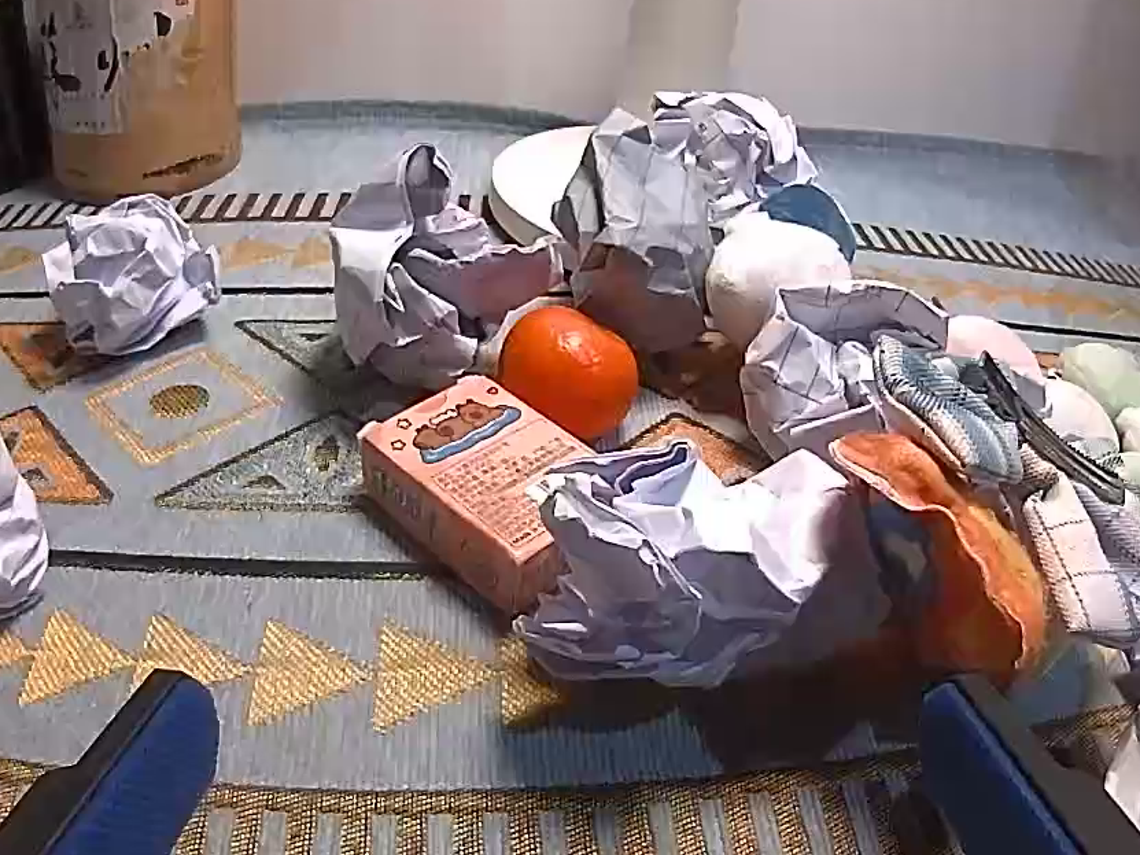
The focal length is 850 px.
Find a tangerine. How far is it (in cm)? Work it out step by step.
Location: (567, 364)
Edges: (512, 329), (629, 407)
Size in pixels = √((629 - 512)² + (407 - 329)²) = 141 px
True size ≈ 3.7 cm
Depth = focal length × true size / size in pixels = 850 × 3.7 / 141 = 22.3 cm
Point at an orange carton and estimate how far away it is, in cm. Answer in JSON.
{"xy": [452, 468], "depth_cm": 19.5}
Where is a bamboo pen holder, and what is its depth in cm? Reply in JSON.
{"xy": [132, 17], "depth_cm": 28.5}
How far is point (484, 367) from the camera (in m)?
0.23
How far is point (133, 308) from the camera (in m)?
0.23
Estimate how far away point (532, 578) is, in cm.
18.1
